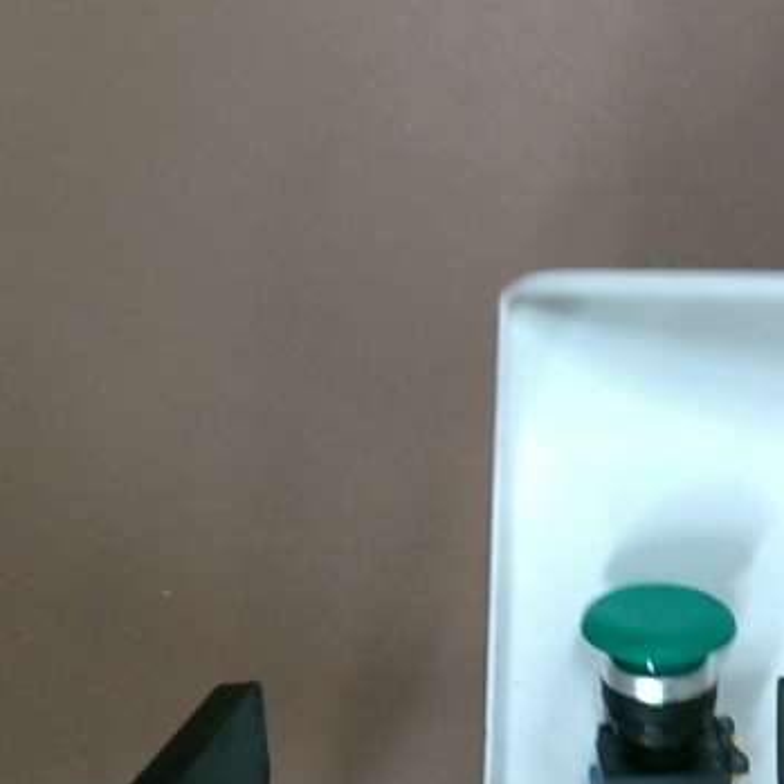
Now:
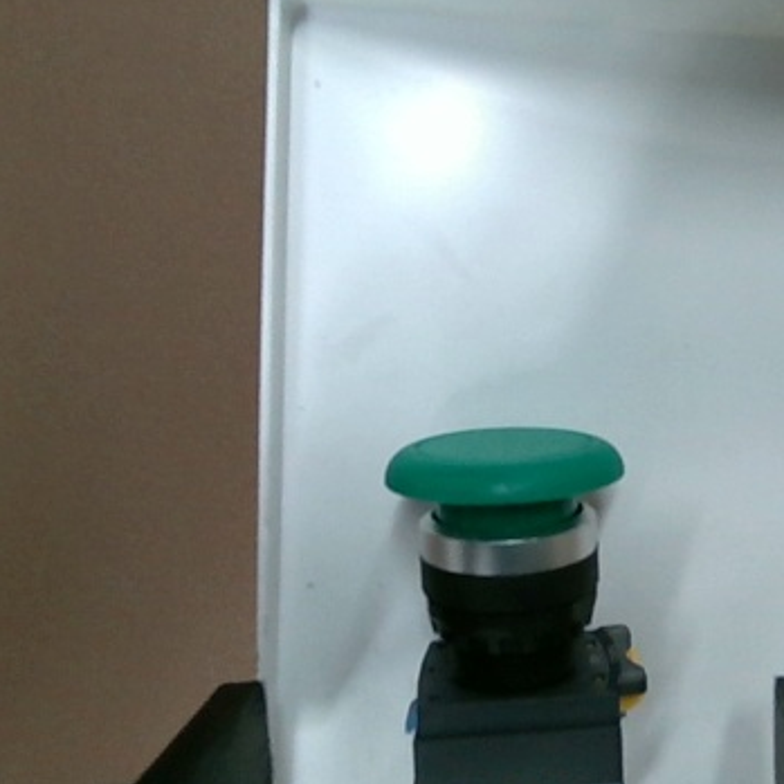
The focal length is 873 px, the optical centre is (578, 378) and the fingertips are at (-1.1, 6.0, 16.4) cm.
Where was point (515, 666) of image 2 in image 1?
[662, 753]
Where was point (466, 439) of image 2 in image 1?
[632, 603]
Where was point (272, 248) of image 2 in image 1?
[499, 465]
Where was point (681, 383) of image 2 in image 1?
[772, 549]
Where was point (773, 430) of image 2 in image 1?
out of view
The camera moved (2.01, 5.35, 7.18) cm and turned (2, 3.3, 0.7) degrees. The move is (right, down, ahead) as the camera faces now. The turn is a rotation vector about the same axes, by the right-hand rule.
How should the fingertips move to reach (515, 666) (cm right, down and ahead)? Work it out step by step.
In image 1: (662, 753)
Lens distortion: small
With the camera's turn undone = (662, 753) rotated by (-2, -3.3, -0.7) degrees = (617, 787)
Parallax in y = 787 - 666 = 121 px
Pixels from centre = 787 - 378 = 409 px
Depth = (focal length × move down - pixels from centre × move ahead) / parallax = (873 × 5.35 - 409 × 7.18) / 121 = (4670.55 - 2936.62) / 121 = 1733.93 / 121 = 14.3 cm
Right of the camera = (x - centre x) × depth / focal length = (515 - 578) × 14.3 / 873 = -1.0 cm
Down from the camera = (y - centre y) × depth / focal length = (666 - 378) × 14.3 / 873 = 4.7 cm
From the fingertips = (right, down, depth) - fingertips = (-1.0, 4.7, 14.3) - (-1.1, 6.0, 16.4) = (0.1, -1.3, -2.1) cm
Between the fingers? maybe
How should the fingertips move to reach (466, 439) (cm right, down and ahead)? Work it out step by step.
In image 1: (632, 603)
Lens distortion: small
With the camera's turn undone = (632, 603) rotated by (-2, -3.3, -0.7) degrees = (585, 635)
Parallax in y = 635 - 439 = 196 px
Pixels from centre = 635 - 378 = 257 px
Depth = (focal length × move down - pixels from centre × move ahead) / parallax = (873 × 5.35 - 257 × 7.18) / 196 = (4670.55 - 1845.26) / 196 = 2825.29 / 196 = 14.4 cm
Right of the camera = (x - centre x) × depth / focal length = (466 - 578) × 14.4 / 873 = -1.8 cm
Down from the camera = (y - centre y) × depth / focal length = (439 - 378) × 14.4 / 873 = 1.0 cm
From the fingertips = (right, down, depth) - fingertips = (-1.8, 1.0, 14.4) - (-1.1, 6.0, 16.4) = (-0.7, -5.0, -2.0) cm
Between the fingers? no
